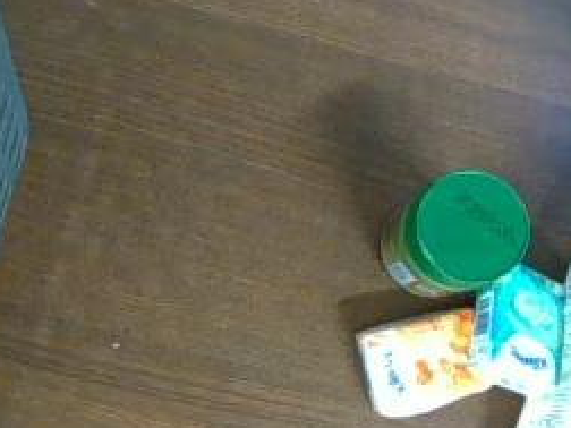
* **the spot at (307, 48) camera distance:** 0.532 m.
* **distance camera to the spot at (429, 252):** 0.424 m.
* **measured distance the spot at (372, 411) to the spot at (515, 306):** 0.112 m.
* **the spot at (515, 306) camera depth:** 0.464 m.
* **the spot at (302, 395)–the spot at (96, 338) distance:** 0.140 m.
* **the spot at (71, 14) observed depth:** 0.518 m.
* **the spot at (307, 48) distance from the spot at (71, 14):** 0.169 m.
